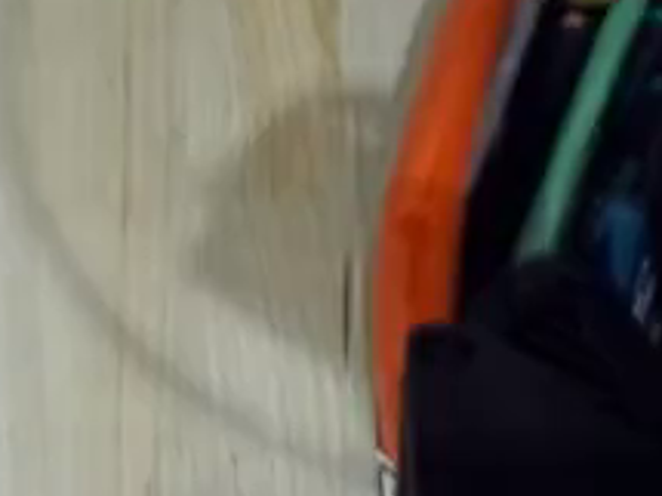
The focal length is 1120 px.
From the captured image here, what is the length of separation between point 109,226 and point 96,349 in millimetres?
38

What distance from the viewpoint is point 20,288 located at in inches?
13.39

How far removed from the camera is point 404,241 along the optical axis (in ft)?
0.758

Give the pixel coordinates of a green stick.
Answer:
(577, 124)

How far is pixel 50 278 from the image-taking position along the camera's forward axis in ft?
1.110

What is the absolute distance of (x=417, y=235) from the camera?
0.231 metres

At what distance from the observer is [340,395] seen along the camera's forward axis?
333mm

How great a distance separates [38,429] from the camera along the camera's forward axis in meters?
0.347

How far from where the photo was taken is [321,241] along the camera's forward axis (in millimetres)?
325

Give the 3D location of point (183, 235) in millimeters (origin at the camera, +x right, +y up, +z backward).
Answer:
(-43, 4, -331)

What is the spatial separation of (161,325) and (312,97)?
8.1 centimetres

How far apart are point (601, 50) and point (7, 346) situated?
19.7 cm

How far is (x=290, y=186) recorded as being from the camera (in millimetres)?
324

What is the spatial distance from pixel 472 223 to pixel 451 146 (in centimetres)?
1.7

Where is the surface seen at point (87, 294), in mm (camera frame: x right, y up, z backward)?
(-72, -13, -338)
